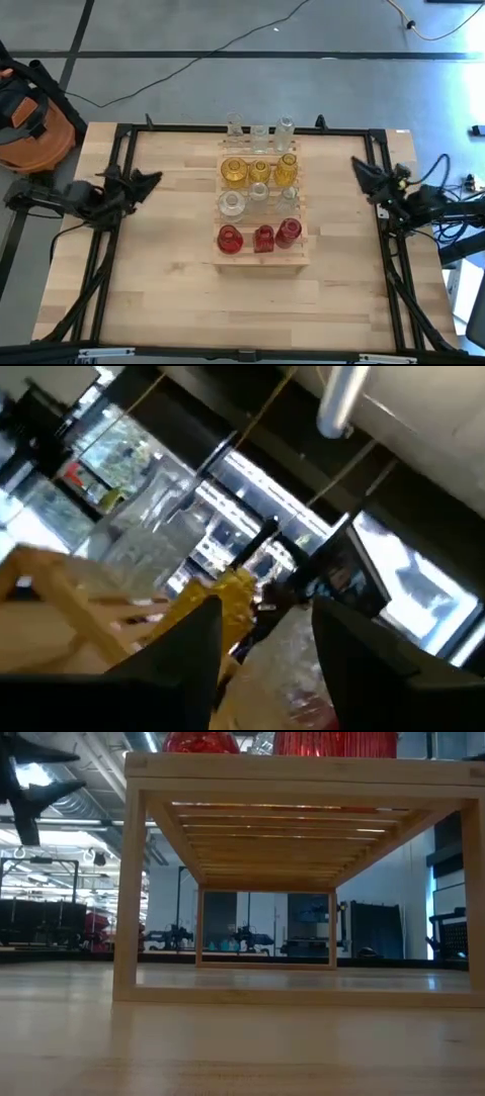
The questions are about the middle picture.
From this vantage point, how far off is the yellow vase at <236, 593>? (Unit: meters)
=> Somewhere near 0.274 meters.
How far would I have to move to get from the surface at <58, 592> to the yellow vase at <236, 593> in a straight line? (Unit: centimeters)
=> Estimated: 14.4 centimeters.
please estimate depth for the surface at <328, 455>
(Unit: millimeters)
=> Depth: 3528 millimeters.
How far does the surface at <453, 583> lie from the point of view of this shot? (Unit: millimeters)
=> Roughly 3316 millimeters.
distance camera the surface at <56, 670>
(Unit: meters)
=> Maybe 0.430 meters.
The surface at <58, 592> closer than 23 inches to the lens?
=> Yes
